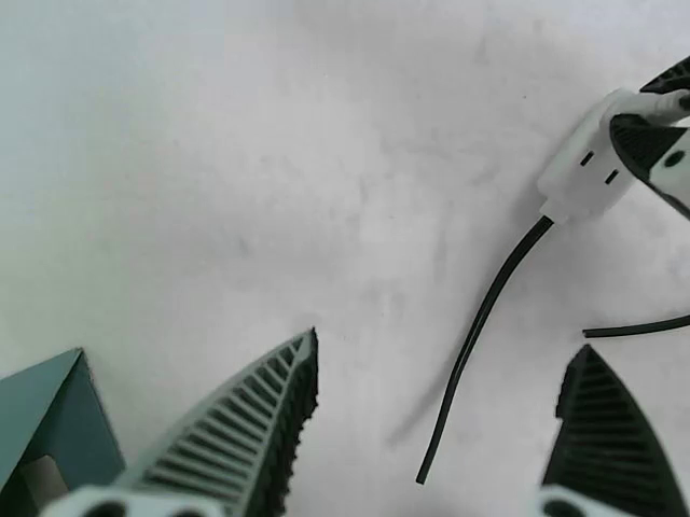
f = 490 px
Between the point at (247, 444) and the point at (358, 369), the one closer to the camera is the point at (247, 444).
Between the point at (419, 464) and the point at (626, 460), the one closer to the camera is the point at (626, 460).
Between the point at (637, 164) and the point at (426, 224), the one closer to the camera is the point at (637, 164).
